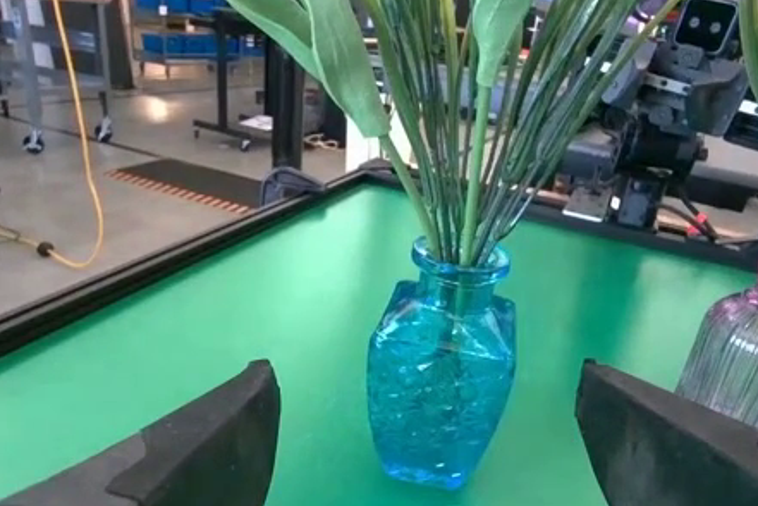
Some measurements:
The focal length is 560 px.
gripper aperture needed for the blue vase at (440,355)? 2.7 inches
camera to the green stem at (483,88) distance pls 8.1 inches
